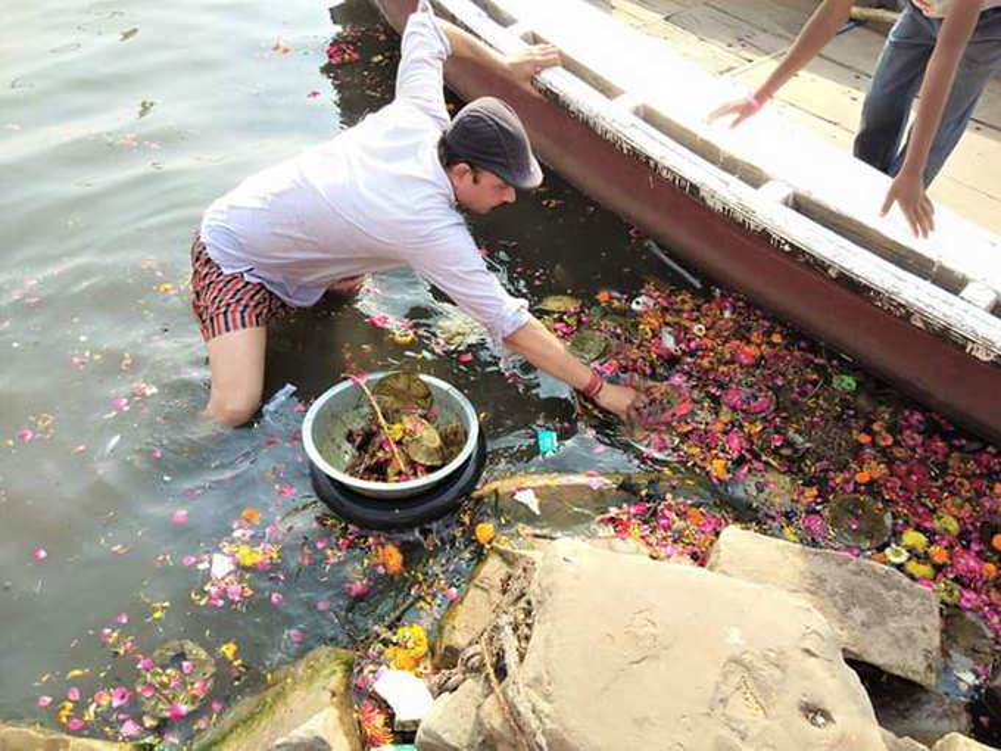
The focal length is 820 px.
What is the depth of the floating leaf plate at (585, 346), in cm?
423.0
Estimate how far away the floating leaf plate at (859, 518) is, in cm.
350.8
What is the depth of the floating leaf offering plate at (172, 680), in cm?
302.3
